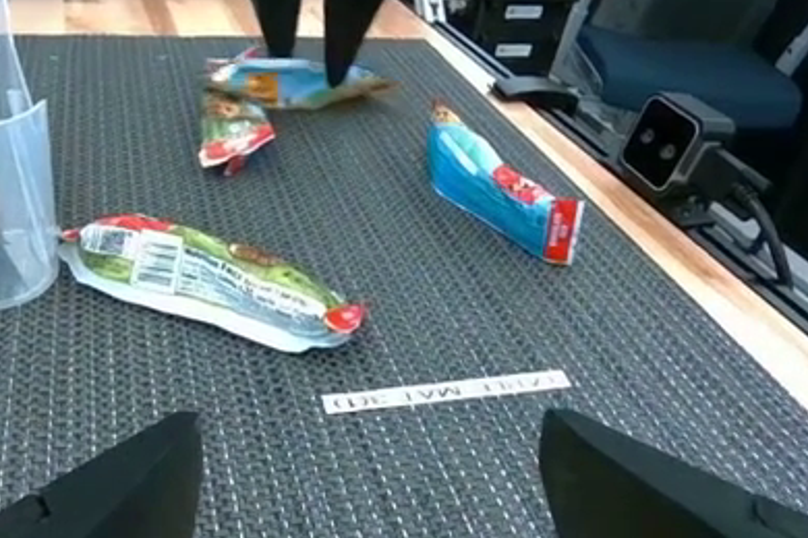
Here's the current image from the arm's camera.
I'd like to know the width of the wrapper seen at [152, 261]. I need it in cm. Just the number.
3.5

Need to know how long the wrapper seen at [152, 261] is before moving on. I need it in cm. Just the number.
13.0

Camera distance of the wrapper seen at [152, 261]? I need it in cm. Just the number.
28.0

